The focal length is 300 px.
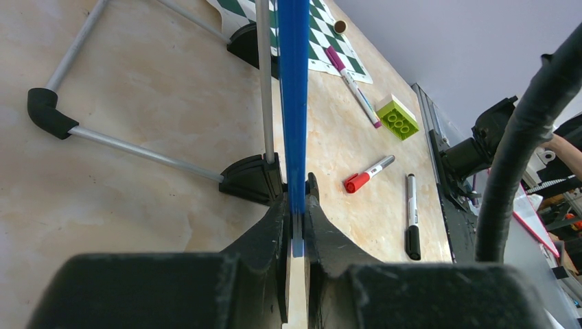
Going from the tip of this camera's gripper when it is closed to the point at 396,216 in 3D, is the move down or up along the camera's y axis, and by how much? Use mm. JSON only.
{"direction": "down", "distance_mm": 40}

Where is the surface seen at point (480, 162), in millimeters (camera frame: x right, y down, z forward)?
(317, -4, 507)

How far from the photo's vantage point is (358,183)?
296mm

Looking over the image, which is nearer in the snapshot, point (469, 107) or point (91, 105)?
point (91, 105)

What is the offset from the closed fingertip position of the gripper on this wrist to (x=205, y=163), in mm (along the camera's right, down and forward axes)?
(-59, -20, 43)

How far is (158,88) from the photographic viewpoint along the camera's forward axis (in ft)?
0.644

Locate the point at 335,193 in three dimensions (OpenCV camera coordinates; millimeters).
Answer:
(37, 27, 276)

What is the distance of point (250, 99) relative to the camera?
260 millimetres

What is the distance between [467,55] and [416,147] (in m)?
0.380

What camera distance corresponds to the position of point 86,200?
135mm

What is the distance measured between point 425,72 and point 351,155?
1.829ft

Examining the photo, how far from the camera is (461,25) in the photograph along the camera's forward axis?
2.237ft

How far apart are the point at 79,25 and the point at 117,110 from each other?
63 millimetres

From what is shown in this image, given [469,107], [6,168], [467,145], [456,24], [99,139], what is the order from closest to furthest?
[6,168], [99,139], [467,145], [456,24], [469,107]

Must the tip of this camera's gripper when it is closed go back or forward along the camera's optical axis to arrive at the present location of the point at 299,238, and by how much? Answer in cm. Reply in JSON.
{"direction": "back", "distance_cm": 1.8}

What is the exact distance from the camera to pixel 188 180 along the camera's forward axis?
0.580 ft

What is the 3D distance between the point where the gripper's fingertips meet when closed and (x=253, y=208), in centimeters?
6.0

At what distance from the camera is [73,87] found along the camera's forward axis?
0.158 m

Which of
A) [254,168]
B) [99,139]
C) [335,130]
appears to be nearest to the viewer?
[99,139]

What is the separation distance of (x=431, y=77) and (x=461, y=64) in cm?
7.3

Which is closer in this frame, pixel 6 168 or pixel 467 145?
pixel 6 168

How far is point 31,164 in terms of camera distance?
0.128 m

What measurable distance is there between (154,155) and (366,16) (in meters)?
0.686

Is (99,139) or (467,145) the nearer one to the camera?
(99,139)

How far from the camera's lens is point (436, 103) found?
2.666 ft

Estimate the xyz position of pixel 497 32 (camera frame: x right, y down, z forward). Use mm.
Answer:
(465, -306, 678)

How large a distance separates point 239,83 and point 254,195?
0.369ft
